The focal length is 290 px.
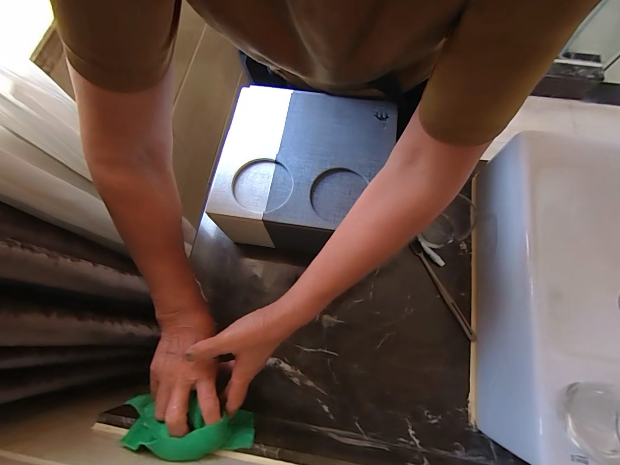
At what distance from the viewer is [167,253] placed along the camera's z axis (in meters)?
0.373

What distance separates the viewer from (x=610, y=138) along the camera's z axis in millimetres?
1182

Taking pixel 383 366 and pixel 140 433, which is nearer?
pixel 140 433

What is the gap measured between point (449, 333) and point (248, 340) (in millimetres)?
334

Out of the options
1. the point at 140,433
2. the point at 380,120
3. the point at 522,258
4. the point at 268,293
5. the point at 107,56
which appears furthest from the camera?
the point at 268,293

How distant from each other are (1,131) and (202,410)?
1.414 ft

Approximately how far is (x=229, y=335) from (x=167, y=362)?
0.097 m

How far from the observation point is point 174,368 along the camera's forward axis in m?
0.349

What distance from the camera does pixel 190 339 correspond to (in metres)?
0.370

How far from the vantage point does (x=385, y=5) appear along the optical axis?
8.48 inches

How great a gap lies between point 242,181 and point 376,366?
35.0cm

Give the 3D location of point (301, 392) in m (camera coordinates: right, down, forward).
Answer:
(-0.014, 0.245, 0.448)

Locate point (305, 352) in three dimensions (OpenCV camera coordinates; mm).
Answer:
(-7, 193, 468)

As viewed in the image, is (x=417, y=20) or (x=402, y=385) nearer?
(x=417, y=20)

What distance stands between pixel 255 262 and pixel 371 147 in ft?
0.898

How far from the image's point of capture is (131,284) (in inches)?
18.32

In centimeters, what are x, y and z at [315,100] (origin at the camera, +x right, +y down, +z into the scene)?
(0.8, -21.2, 46.7)

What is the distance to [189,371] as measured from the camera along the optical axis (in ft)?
1.137

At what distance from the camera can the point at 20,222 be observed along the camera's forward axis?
379mm

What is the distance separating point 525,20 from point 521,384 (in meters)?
0.380

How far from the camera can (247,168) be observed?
424 mm

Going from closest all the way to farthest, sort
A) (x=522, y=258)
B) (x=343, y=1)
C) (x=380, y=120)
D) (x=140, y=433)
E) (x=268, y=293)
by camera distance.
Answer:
(x=343, y=1), (x=140, y=433), (x=522, y=258), (x=380, y=120), (x=268, y=293)

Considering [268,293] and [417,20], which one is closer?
[417,20]
